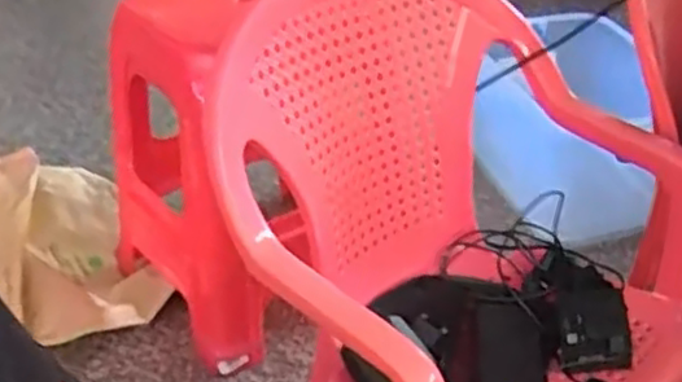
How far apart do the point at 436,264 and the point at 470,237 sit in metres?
0.056

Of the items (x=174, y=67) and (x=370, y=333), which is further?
(x=174, y=67)

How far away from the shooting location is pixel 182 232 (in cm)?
130.6

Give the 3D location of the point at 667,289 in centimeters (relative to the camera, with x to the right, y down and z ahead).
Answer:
(40.1, 12.1, 99.7)

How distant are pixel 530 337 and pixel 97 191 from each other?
1.061 metres

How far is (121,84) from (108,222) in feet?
1.475

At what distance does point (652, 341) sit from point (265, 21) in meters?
0.595

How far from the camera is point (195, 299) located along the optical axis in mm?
1335

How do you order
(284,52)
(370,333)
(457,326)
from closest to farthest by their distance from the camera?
(370,333) → (284,52) → (457,326)

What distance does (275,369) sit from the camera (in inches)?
53.75

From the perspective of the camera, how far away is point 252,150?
812 millimetres

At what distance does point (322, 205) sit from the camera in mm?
883

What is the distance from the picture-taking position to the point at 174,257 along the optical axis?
1.334m

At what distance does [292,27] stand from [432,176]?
27.1 centimetres

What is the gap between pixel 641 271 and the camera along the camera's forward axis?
1.016 meters

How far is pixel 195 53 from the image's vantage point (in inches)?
45.55

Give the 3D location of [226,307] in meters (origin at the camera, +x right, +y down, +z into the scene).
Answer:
(-0.169, 0.176, 1.308)

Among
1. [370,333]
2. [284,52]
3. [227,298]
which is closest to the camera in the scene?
[370,333]

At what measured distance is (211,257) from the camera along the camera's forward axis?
1.282 m

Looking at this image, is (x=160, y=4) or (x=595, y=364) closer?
(x=595, y=364)

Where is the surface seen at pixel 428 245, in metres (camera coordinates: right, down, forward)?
(0.107, 0.066, 1.022)

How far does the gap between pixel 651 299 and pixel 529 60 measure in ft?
1.032

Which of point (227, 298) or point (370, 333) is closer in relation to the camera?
point (370, 333)
